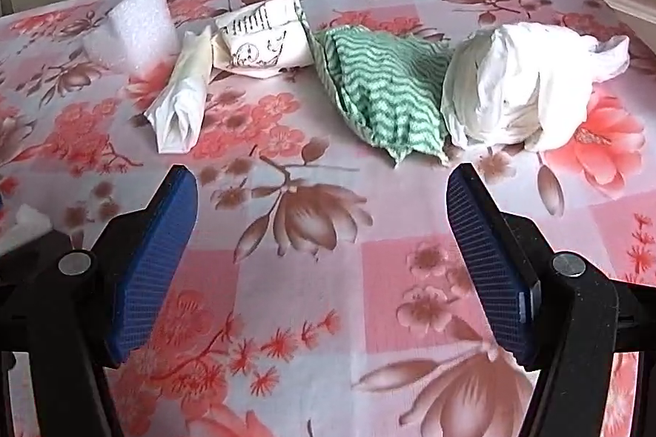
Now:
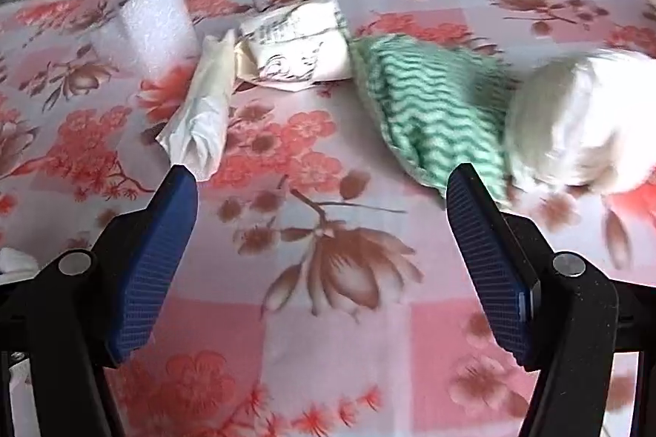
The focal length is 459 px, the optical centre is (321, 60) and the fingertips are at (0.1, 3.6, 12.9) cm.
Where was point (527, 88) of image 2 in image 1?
[458, 59]
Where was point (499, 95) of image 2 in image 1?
[441, 71]
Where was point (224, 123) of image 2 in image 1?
[202, 103]
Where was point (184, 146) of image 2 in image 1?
[167, 121]
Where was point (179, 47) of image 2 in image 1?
[162, 45]
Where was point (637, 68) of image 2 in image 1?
[555, 37]
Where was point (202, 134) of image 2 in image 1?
[183, 108]
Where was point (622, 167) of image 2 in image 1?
[547, 124]
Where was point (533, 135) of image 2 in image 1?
[464, 98]
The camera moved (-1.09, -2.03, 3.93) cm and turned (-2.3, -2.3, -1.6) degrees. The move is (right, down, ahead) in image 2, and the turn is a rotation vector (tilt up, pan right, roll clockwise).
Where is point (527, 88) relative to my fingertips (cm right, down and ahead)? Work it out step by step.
Same point in image 1: (458, 59)
Lens distortion: too large to triangulate
Estimated depth ≈ 18.0 cm
Right of the camera ≈ 8.7 cm
Down from the camera ≈ 1.2 cm
From the fingertips = (right, down, depth) − fingertips = (8.7, 1.2, 18.0) − (0.1, 3.6, 12.9) = (8.6, -2.4, 5.1) cm
Would closing now pinch that exact spot? no
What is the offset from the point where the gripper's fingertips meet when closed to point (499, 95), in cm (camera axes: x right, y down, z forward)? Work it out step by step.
Same point in image 1: (441, 71)
Lens distortion: too large to triangulate
Estimated depth ≈ 23.0 cm
Right of the camera ≈ 9.5 cm
Down from the camera ≈ 1.9 cm
From the fingertips = (right, down, depth) − fingertips = (9.5, 1.9, 23.0) − (0.1, 3.6, 12.9) = (9.4, -1.7, 10.1) cm
Would closing now pinch that exact spot? no
